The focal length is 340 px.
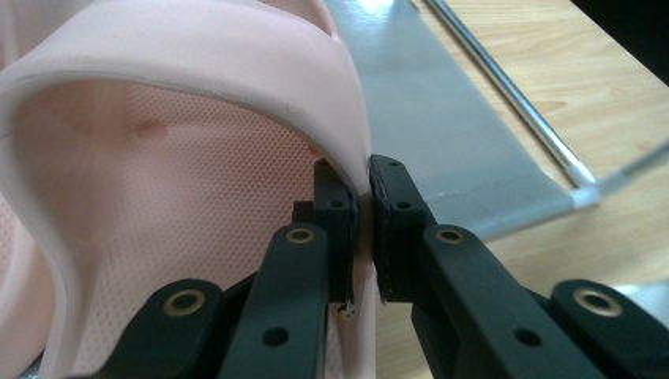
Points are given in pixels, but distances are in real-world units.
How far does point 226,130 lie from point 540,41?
0.316 meters

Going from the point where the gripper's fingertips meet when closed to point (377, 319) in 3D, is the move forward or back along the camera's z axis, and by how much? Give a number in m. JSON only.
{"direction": "forward", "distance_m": 0.041}

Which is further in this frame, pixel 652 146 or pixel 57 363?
pixel 652 146

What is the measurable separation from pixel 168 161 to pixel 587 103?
320 millimetres

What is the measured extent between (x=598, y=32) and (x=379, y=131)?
1.082 feet

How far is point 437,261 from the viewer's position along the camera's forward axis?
6.5 centimetres

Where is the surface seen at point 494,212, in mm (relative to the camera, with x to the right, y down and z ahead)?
(89, 12, 190)

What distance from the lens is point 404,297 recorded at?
8.2 centimetres

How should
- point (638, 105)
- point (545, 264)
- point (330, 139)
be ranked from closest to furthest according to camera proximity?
point (330, 139)
point (545, 264)
point (638, 105)

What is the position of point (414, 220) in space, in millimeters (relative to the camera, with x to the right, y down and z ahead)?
(18, 7, 77)

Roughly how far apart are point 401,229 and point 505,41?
0.998 ft

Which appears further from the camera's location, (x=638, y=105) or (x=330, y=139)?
(x=638, y=105)

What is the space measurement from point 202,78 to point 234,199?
77 mm

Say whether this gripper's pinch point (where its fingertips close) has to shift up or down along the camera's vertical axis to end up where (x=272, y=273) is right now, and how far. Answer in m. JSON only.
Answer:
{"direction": "down", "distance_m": 0.020}

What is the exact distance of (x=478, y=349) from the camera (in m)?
0.049

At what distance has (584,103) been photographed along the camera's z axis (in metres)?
0.283

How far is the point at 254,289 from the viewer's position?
0.194 ft

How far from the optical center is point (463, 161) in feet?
0.685

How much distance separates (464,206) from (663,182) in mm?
178

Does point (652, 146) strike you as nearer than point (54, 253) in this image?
No

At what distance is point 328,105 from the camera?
95 millimetres

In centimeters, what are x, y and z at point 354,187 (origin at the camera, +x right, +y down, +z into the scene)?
(0.5, -0.1, 9.1)

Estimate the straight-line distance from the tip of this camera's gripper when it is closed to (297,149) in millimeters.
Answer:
55

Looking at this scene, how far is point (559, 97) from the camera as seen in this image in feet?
0.913

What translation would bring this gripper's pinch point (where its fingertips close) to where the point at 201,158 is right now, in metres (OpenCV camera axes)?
(-0.064, -0.009, 0.046)

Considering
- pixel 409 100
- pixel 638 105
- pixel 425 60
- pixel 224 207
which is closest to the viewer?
pixel 224 207

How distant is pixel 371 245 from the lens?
92mm
